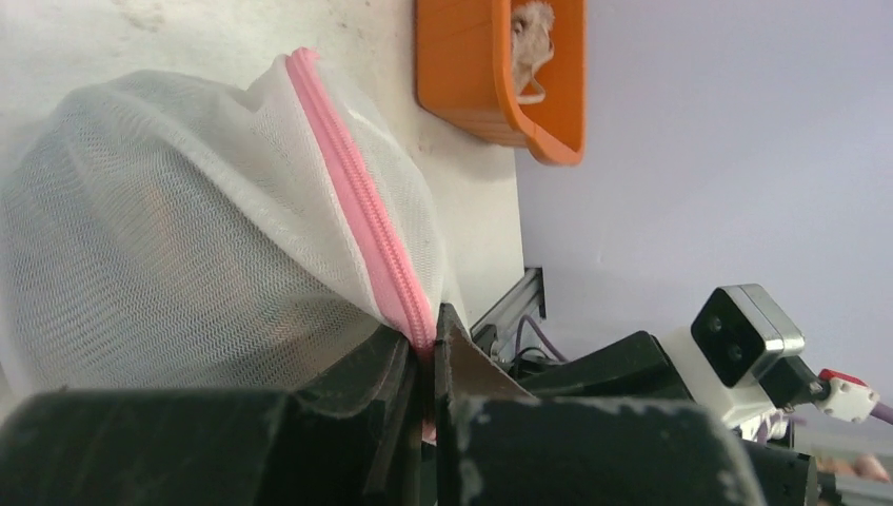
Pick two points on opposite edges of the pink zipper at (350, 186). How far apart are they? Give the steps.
True span ≈ 7.6 cm
Edges: (292, 54), (426, 355)
Span in the image = √((426 - 292)² + (355 - 54)²) = 329 px
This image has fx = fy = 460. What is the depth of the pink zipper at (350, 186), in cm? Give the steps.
Distance from the camera = focal length · true span / span in the image = 460 · 7.6 / 329 = 10.6 cm
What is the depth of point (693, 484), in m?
0.029
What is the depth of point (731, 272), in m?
0.628
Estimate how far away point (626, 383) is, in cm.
24.2
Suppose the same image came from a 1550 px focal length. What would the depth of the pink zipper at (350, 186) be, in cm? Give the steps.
Distance from the camera = focal length · true span / span in the image = 1550 · 7.6 / 329 = 35.8 cm
